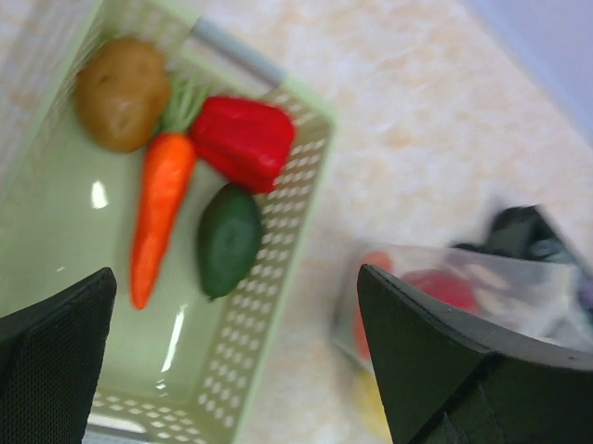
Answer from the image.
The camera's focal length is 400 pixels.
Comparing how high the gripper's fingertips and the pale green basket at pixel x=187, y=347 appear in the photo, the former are higher.
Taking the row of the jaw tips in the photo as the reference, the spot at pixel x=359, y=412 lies below it.
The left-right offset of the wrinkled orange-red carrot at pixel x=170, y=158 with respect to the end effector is 5.5 cm to the left.
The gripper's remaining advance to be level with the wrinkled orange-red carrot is 16.4 cm.
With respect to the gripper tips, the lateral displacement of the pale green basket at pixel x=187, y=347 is 4.6 cm to the left.
